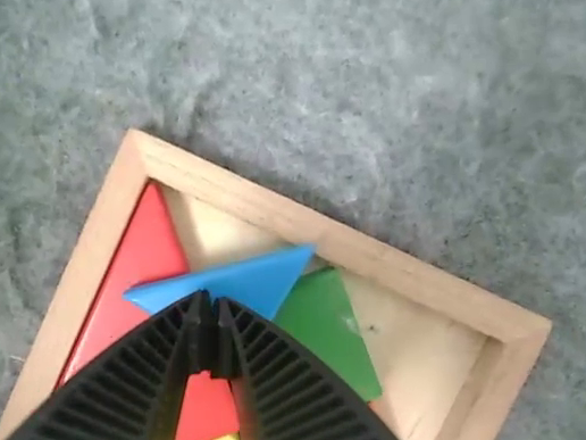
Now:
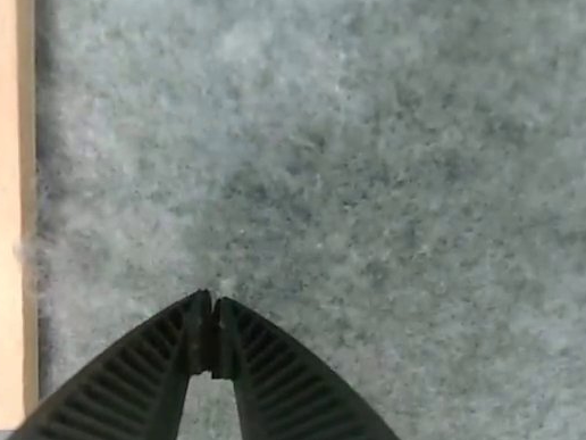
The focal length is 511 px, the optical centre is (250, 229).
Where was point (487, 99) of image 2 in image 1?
out of view
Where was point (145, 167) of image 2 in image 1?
out of view
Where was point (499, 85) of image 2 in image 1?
out of view
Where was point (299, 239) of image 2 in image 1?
out of view
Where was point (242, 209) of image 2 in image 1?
out of view
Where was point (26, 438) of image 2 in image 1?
on the gripper
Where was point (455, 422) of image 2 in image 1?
out of view
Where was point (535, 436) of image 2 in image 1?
out of view
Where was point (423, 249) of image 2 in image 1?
out of view
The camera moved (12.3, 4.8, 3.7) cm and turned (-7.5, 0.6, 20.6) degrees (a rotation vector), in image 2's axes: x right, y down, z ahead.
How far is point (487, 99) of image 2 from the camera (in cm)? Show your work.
Same point in image 1: out of view, so can't triangulate
Depth by eye ≈ 11.9 cm
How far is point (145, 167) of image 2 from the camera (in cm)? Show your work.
Same point in image 1: out of view, so can't triangulate
Depth by eye ≈ 11.9 cm
